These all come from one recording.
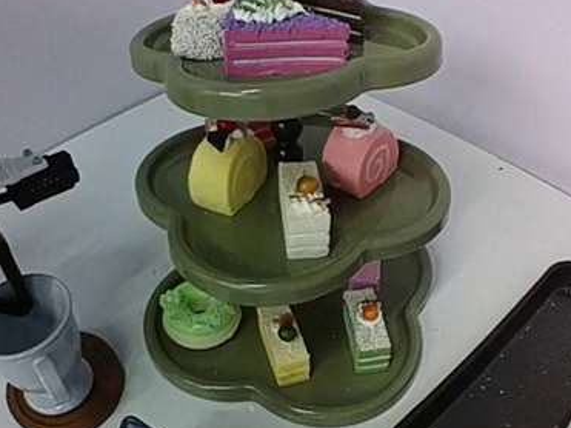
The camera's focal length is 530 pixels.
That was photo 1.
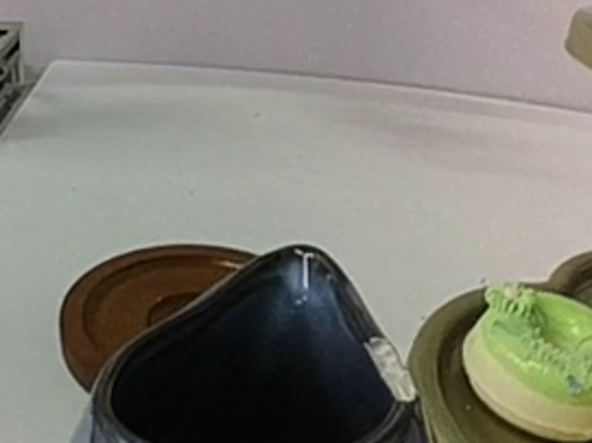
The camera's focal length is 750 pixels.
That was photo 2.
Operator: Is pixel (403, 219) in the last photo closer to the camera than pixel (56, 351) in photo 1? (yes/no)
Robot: No.
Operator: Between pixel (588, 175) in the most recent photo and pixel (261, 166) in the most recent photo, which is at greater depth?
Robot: Pixel (588, 175) in the most recent photo.
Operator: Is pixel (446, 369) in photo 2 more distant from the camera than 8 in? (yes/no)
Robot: Yes.
